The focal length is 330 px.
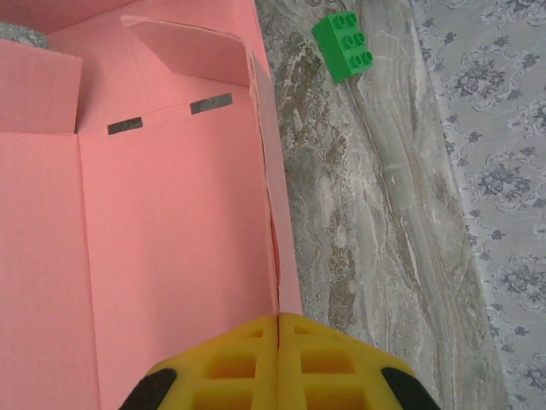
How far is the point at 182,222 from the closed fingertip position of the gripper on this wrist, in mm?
70

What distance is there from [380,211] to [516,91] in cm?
20.3

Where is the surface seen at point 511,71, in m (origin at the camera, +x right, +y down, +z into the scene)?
(0.242, -0.137, 0.336)

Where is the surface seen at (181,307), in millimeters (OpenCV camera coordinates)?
(-40, 43, 142)

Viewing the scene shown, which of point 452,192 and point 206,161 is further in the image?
point 452,192

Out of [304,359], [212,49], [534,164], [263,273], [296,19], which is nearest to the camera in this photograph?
[304,359]

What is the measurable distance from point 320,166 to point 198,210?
0.134 metres

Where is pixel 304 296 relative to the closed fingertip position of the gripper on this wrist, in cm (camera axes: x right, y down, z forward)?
(1.9, 2.7, 13.5)

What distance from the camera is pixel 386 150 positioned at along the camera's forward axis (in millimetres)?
304

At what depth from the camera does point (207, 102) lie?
0.141m

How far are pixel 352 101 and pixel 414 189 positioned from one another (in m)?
0.107

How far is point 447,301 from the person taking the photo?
329 mm

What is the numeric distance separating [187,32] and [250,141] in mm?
48

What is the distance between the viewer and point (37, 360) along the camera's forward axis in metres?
0.134

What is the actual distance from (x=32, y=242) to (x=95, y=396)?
7.3 cm

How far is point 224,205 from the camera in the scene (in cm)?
13.9

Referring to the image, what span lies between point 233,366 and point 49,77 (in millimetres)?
129

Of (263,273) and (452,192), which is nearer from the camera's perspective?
(263,273)

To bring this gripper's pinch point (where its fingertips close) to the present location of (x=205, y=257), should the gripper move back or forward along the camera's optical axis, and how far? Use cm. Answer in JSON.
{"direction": "forward", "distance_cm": 4.7}

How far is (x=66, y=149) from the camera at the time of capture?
14.8 cm

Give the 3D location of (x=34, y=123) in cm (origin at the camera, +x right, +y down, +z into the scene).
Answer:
(-10.0, -3.4, 13.7)

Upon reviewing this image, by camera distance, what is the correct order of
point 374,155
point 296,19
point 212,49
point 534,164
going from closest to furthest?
point 212,49
point 296,19
point 374,155
point 534,164

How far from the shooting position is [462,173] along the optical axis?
39.4cm

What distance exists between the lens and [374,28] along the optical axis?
0.318 m

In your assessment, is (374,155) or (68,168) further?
(374,155)

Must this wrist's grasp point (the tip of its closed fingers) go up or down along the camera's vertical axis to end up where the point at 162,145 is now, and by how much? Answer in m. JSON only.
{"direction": "up", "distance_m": 0.061}

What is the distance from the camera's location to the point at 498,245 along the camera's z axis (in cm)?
38.1
